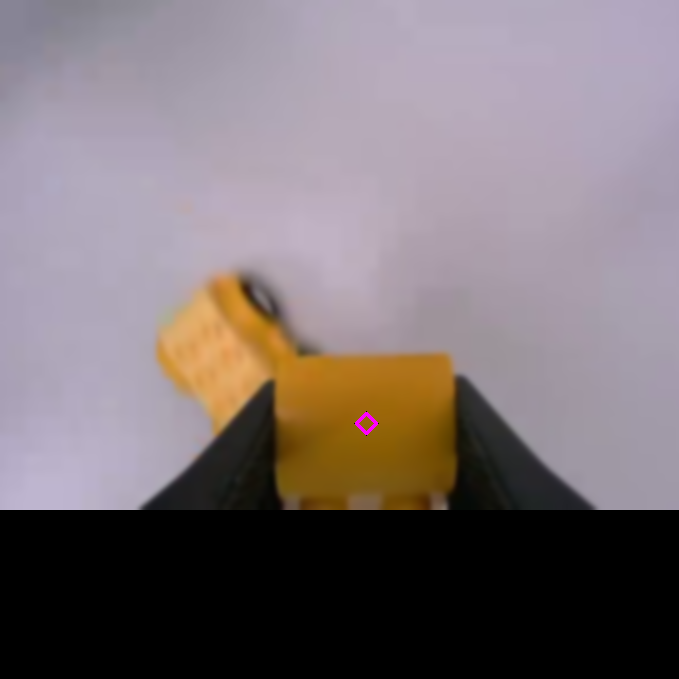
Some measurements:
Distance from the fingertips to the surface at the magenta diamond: 17 millimetres.
